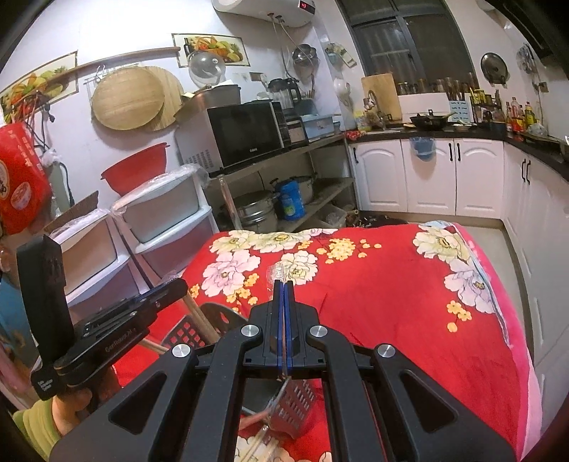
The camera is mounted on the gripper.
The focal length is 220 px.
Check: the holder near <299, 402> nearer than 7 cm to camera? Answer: no
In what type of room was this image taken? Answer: A domestic kitchen.
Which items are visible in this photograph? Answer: The photograph shows a microwave, round wooden boards, a red bowl, plastic storage bins, a wok, bottles, white cabinets and a table with a red floral cloth.
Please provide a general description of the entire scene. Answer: The image shows a kitchen in which a table with a red floral cloth stands in front of the gripper. A metal rack holding a microwave and pots stands on the far side, with plastic bins to its left and white cabinets beneath a dark countertop to the right. Part of a person's hand is visible at the lower left, beside a black device.
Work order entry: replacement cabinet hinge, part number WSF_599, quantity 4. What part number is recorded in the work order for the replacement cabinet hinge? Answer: The recorded part number is WSF_599.
